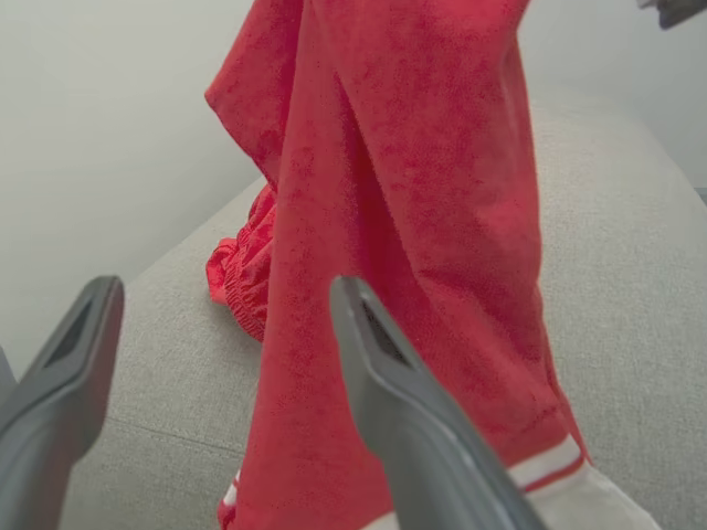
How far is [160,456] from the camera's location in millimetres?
339

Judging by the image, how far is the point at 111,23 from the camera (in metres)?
0.762

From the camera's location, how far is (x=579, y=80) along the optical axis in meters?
1.124

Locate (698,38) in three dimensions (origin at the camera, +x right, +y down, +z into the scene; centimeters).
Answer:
(60.6, -40.4, 106.3)

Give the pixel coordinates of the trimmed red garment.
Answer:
[409, 148]

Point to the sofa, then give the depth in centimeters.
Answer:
(695, 336), 37.9 centimeters

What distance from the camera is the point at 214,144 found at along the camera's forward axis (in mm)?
1121

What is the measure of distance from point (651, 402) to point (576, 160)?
0.428 metres

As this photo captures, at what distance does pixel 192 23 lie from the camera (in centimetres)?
99.8

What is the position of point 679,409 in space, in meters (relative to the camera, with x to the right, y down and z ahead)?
(0.174, 0.078, 0.328)

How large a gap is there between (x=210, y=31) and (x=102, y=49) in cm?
37.0

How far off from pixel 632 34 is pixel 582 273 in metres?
0.835

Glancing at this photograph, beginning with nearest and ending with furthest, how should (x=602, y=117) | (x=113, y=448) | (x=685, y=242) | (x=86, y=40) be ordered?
(x=113, y=448) < (x=685, y=242) < (x=86, y=40) < (x=602, y=117)

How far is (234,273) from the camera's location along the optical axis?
1.196 ft

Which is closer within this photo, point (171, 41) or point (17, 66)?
point (17, 66)

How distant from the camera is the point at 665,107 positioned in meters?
1.123

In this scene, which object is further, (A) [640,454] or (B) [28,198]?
(B) [28,198]

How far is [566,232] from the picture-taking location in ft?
1.659

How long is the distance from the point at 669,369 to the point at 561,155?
42.7cm
